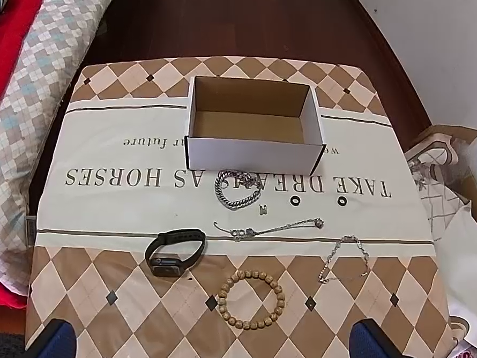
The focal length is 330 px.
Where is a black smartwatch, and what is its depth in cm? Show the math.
Position in the image: (172, 267)
Edge pixels: (175, 230), (175, 277)
Apparent size = 277 − 230 = 47 px
Real size ≈ 5.8 cm
Depth = focal length × real size / apparent size = 330 × 5.8 / 47 = 40.7 cm
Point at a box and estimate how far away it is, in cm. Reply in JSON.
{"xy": [246, 125], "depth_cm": 49.5}
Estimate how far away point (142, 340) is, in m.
0.360
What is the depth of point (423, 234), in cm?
42.7
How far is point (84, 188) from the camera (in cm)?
44.2
